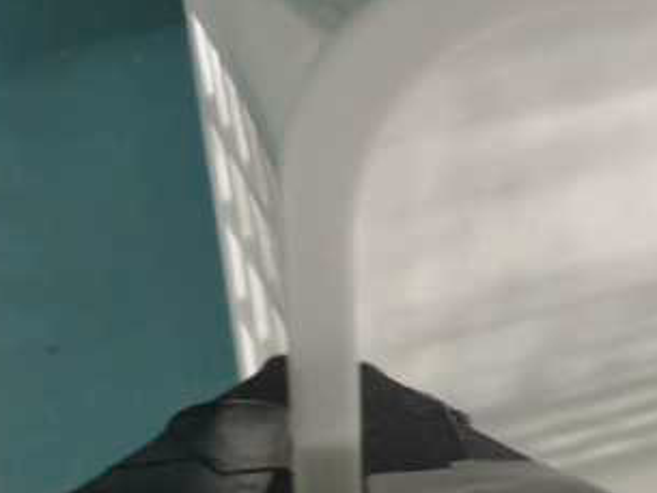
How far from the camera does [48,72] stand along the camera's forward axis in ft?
0.734

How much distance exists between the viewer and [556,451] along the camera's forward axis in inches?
9.99

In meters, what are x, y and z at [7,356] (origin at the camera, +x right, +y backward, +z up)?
(-0.056, -0.240, -0.019)

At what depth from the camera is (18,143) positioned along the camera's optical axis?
0.744 feet

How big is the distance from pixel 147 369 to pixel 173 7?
0.066 meters

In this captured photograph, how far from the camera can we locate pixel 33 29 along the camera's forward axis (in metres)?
0.220

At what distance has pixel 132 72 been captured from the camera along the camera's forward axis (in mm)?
227

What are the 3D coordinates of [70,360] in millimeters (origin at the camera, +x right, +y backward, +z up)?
(-46, -243, -20)

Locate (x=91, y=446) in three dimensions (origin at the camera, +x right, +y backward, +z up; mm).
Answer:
(-43, -251, -37)

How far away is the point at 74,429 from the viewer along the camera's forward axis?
24.9cm

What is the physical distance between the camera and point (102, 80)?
0.744ft

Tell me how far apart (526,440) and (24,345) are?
0.093m

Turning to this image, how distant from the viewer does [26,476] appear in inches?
9.81

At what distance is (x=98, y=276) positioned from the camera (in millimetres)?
239

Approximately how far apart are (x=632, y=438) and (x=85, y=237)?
108mm
